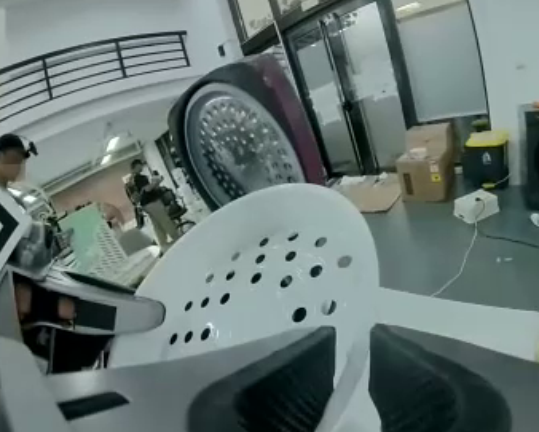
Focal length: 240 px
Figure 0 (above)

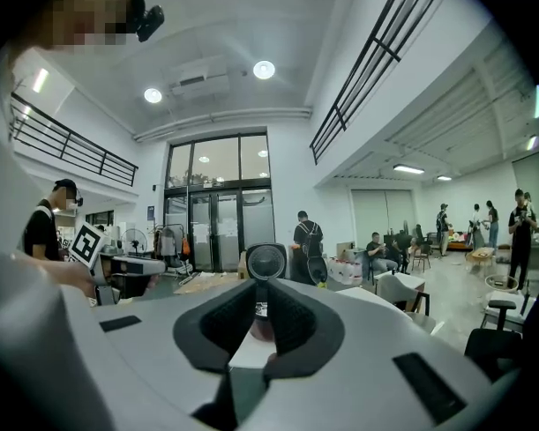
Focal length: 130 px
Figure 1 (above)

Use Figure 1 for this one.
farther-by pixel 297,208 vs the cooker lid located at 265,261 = 2.75 m.
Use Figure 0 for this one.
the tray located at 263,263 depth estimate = 0.23 m.
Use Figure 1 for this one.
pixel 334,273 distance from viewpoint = 2.87 m.
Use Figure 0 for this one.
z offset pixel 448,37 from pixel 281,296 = 1.53 m.
